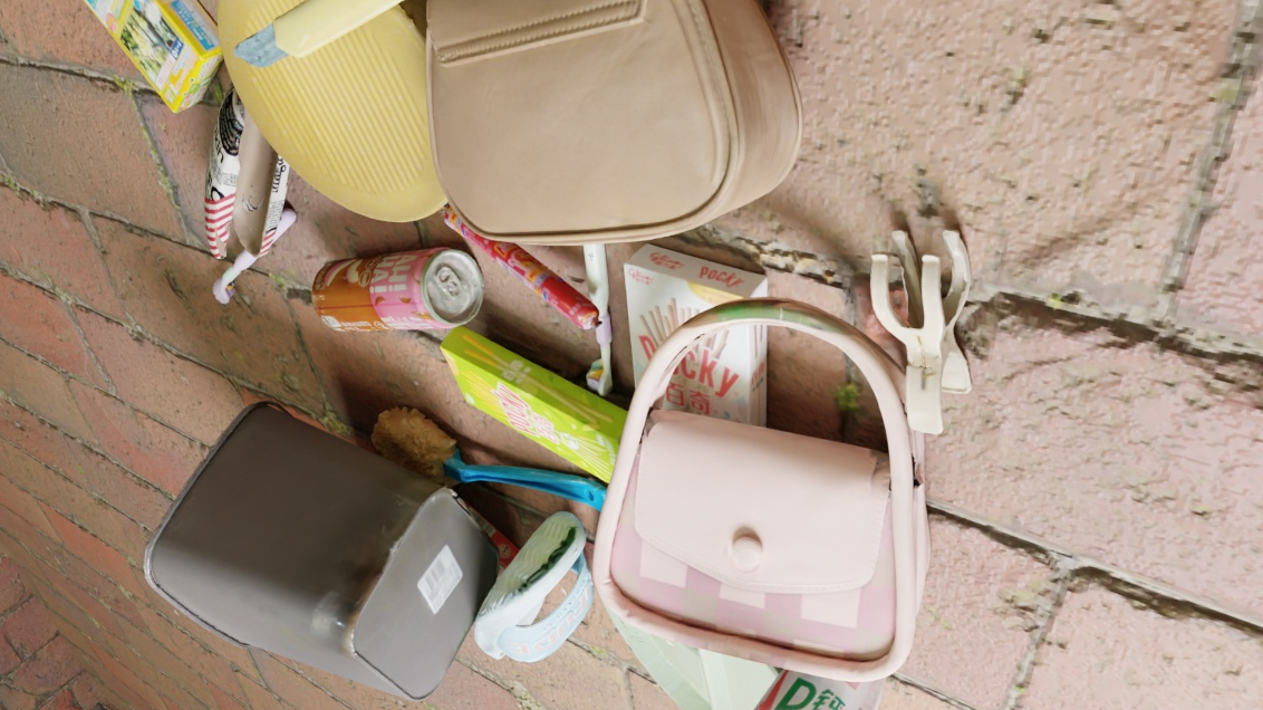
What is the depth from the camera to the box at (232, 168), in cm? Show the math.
Edge pixels: (233, 86), (211, 253)
Real size across the view ≈ 13.3 cm
Size in the image = √((233 - 211)² + (253 - 86)²) = 168 px
Focal length ≈ 1020 px
Distance from the camera = focal length × real size / size in the image = 1020 × 13.3 / 168 = 80.8 cm
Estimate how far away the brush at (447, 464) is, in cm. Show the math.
Edge pixels: (376, 421), (600, 509)
Real size across the view ≈ 20.4 cm
Size in the image = √((600 - 376)² + (509 - 421)²) = 241 px
Distance from the camera = focal length × real size / size in the image = 1020 × 20.4 / 241 = 86.3 cm
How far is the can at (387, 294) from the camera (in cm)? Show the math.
Edge pixels: (311, 290), (484, 288)
Real size across the view ≈ 13.0 cm
Size in the image = √((484 - 311)² + (290 - 288)²) = 173 px
Distance from the camera = focal length × real size / size in the image = 1020 × 13.0 / 173 = 76.6 cm
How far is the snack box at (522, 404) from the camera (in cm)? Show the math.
Edge pixels: (440, 349), (618, 448)
Real size across the view ≈ 14.8 cm
Size in the image = √((618 - 440)² + (448 - 349)²) = 204 px
Distance from the camera = focal length × real size / size in the image = 1020 × 14.8 / 204 = 74.0 cm
